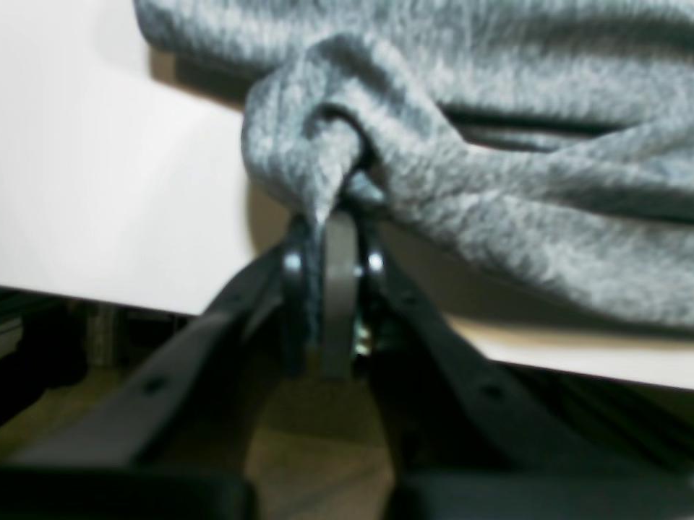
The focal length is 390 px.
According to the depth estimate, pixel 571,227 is 12.8 centimetres from the camera.
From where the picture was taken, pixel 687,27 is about 12.5 centimetres away.
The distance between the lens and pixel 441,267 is 15.2 centimetres.
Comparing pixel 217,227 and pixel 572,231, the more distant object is pixel 217,227.
